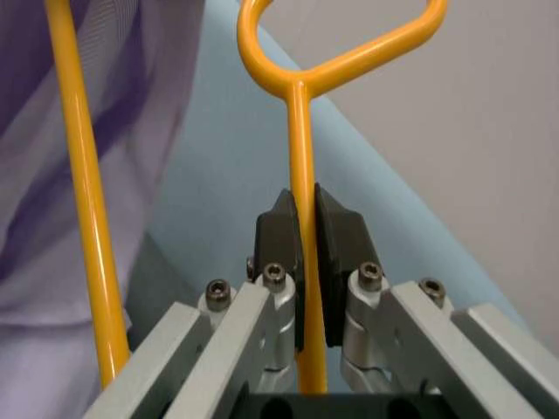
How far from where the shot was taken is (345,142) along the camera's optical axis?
1.671 ft

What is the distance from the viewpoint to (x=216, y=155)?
0.55m

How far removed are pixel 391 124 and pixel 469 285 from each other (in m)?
0.26

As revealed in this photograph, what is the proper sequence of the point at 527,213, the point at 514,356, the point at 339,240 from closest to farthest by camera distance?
the point at 514,356 → the point at 339,240 → the point at 527,213

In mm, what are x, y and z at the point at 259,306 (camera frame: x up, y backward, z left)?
(-18, -74, 4)

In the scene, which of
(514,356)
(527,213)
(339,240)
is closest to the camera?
(514,356)

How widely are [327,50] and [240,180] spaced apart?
26.0 centimetres

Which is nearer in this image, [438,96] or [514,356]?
[514,356]

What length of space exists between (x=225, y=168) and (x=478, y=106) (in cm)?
46.3

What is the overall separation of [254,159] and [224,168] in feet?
0.21

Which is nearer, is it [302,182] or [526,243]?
[302,182]

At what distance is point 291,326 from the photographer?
0.09m

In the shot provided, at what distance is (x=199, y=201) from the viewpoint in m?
0.58

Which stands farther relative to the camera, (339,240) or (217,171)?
(217,171)

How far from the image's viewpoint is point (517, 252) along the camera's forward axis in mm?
513

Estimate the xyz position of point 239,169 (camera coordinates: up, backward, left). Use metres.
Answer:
(0.060, -0.542, 0.071)

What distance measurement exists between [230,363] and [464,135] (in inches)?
23.02

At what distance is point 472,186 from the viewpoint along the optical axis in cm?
52.1

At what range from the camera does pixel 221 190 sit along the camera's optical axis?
558 millimetres

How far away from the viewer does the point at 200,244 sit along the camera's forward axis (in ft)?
1.94

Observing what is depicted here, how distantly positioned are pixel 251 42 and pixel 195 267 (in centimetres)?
51.6

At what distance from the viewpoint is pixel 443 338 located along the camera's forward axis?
62 mm

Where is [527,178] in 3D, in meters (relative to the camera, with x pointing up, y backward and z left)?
(0.044, -0.489, -0.436)
